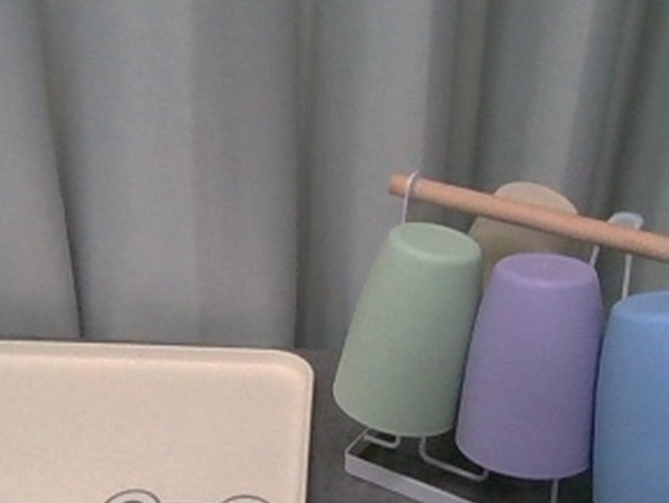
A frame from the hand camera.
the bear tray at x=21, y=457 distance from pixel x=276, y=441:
0.171 m.
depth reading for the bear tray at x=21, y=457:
0.590 m.
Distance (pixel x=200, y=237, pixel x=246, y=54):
0.140 m.
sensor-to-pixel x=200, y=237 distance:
0.697 m.
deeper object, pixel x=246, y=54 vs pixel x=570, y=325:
Pixel x=246, y=54.
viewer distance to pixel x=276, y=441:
0.620 m.
